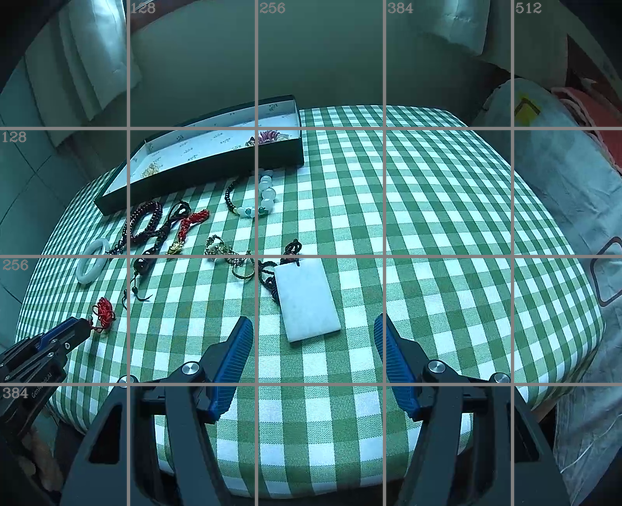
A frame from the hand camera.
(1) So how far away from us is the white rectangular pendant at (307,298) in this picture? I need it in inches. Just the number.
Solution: 6.0
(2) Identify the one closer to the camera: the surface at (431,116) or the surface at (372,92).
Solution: surface at (431,116)
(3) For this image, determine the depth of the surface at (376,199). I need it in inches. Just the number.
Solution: 8.6
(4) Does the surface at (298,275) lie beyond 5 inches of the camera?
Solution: yes
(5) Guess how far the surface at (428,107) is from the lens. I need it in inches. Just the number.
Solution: 22.4
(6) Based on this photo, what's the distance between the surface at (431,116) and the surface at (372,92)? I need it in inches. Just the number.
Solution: 11.2
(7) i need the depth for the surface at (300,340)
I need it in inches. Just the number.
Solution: 5.7
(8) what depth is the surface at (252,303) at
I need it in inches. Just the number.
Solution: 6.5
